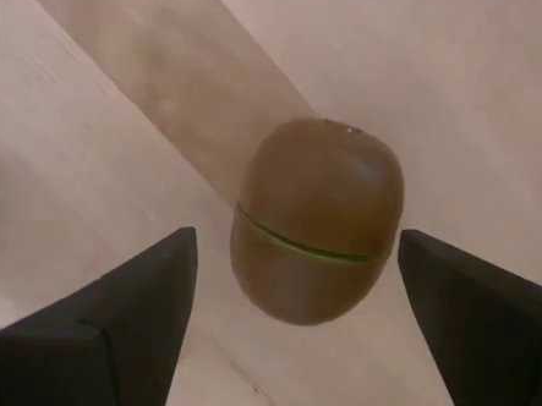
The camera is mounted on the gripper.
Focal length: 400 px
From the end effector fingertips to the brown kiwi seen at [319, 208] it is 1.3 cm.
